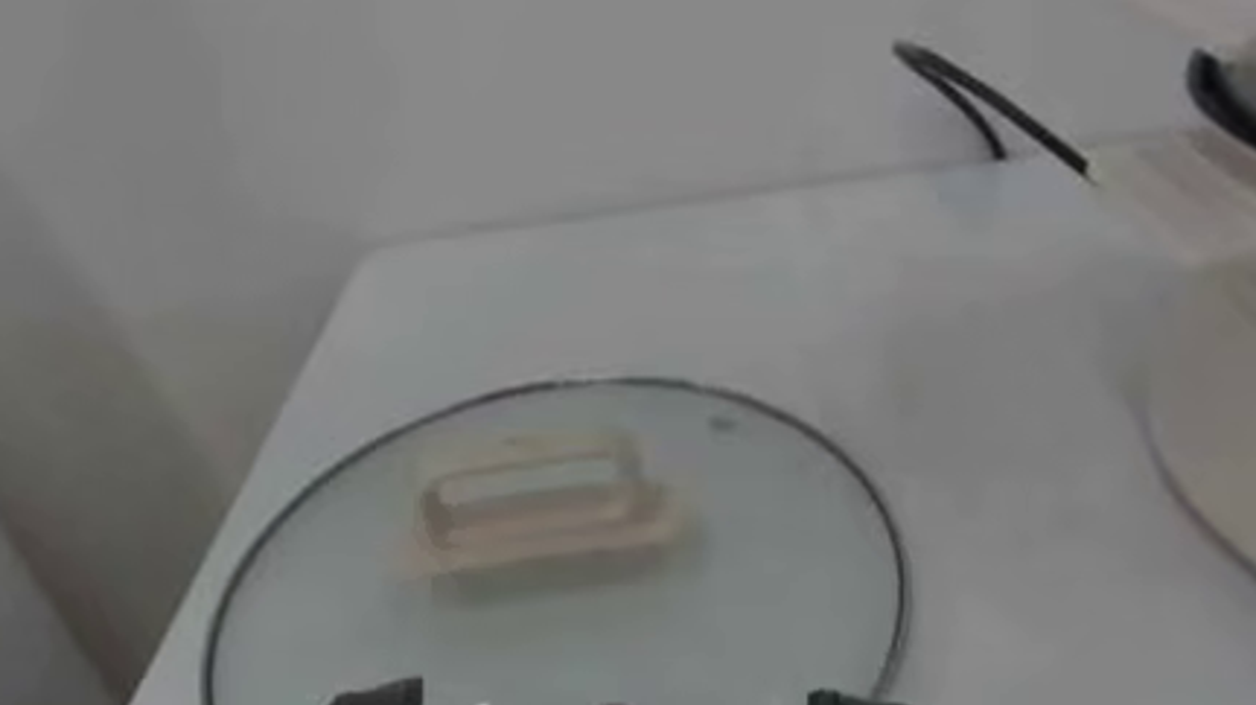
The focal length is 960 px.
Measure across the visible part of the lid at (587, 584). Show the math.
Real span ≈ 28.1 cm
Opposite edges: (234, 584), (904, 584)
Span in the image = 904 - 234 = 670 px
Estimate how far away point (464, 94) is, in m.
0.637
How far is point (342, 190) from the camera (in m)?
0.677
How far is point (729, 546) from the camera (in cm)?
39.3
